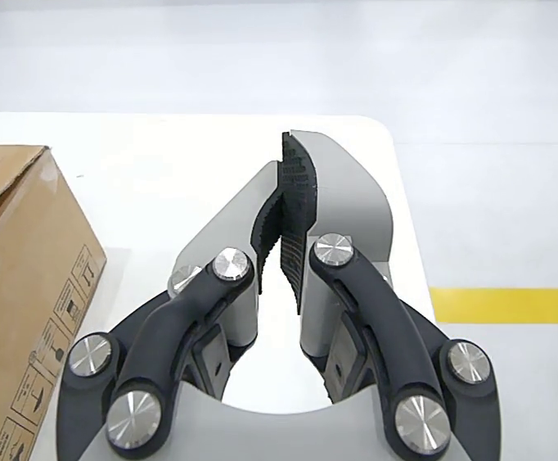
Operator: From this vantage point, how far off is the point at x=537, y=36? (Unit: m) Tell me briefly.
Robot: About 1.89 meters from the camera.
Operator: From this vantage point, how far off is the point at x=404, y=218? (Unit: m) Tell me briefly.
Robot: About 0.46 meters from the camera.
Operator: From this vantage point, how far off is the point at x=461, y=187? (Unit: m) Tell me briefly.
Robot: About 1.29 meters from the camera.
Operator: From this vantage point, how far off is the point at x=256, y=105? (Unit: m) Tell me briefly.
Robot: About 1.62 meters from the camera.
Operator: From this vantage point, how far off is the point at x=434, y=73? (Unit: m) Tell me briefly.
Robot: About 1.71 meters from the camera.
Operator: From this vantage point, how far off is the point at x=101, y=170? (Unit: m) Tell me briefly.
Robot: About 0.55 meters from the camera.
Operator: Taking 0.26 meters as the threshold, is the point at x=73, y=330 beyond it from the camera?
Robot: Yes.
